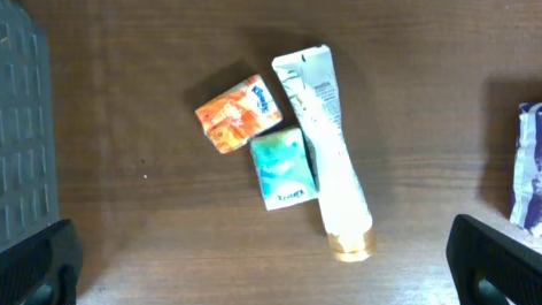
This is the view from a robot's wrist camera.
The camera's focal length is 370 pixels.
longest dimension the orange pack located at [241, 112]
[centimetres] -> roughly 7.6 centimeters
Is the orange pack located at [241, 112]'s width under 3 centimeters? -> nope
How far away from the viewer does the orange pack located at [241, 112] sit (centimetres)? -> roughly 37.3 centimeters
